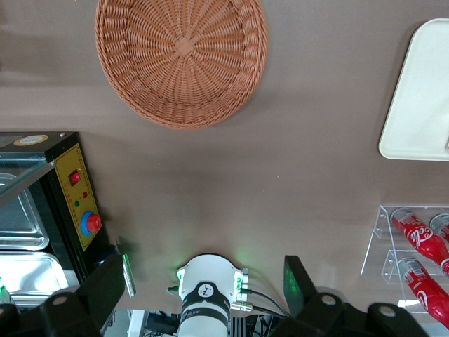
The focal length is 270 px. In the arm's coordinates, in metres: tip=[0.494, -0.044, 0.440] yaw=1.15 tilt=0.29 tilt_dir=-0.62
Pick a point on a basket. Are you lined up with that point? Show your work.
Basket: pixel (183, 60)
Spot straight below the gripper: (230, 110)
Error right in the image ≈ -0.091 m
Error up in the image ≈ 0.085 m
Image right, in the arm's axes = (cos(yaw), sin(yaw)) = (cos(1.15), sin(1.15)) = (0.408, 0.913)
Image up, in the arm's axes = (-sin(yaw), cos(yaw)) = (-0.913, 0.408)
Move = error right × image right + error up × image up = -0.091 × (0.408, 0.913) + 0.085 × (-0.913, 0.408) = (-0.115, -0.048) m
Goal = tip + move = (0.494, -0.044) + (-0.115, -0.048) = (0.379, -0.092) m
Distance to move = √((-0.115)² + (-0.048)²) = 0.125 m
Lined up (within 0.02 m)? 0.125 ≥ 0.02, so no
